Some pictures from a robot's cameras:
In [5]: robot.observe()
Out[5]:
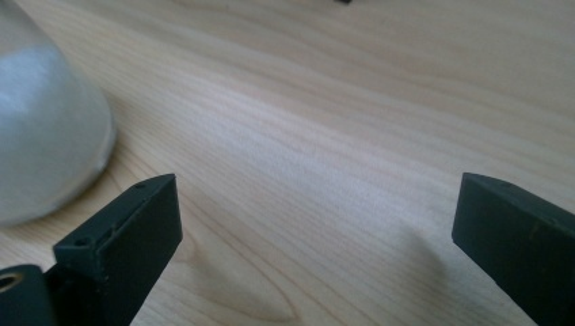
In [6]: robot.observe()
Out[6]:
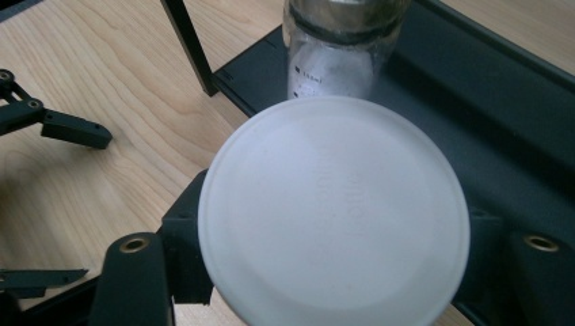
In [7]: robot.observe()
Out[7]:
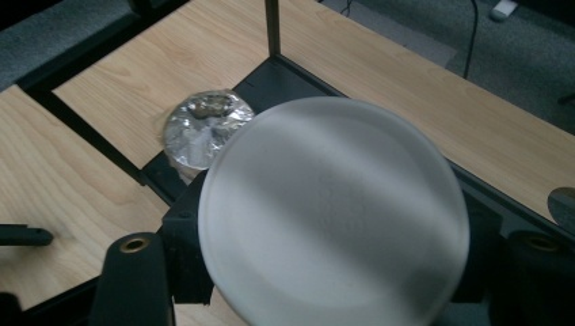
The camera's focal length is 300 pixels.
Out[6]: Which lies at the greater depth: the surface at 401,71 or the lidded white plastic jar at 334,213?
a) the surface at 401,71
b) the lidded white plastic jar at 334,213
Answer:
a
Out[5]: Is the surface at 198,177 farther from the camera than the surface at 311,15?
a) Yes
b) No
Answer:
b
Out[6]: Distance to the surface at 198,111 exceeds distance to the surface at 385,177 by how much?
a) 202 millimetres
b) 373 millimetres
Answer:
a
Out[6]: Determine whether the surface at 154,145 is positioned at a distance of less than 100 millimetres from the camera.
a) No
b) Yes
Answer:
a
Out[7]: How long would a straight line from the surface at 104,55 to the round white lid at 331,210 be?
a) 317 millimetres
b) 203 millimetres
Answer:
b
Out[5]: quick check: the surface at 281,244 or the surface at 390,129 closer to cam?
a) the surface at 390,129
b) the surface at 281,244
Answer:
b
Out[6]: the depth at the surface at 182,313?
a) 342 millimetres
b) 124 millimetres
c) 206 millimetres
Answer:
c
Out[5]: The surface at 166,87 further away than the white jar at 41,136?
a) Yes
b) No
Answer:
a
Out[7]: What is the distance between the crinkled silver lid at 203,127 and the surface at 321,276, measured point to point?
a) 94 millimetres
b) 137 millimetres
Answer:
b
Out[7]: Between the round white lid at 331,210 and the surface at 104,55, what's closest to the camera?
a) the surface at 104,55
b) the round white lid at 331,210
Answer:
b
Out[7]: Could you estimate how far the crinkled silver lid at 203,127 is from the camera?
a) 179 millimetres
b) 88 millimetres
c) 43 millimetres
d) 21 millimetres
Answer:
a
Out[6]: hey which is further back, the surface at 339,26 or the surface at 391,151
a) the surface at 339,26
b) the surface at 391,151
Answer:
a
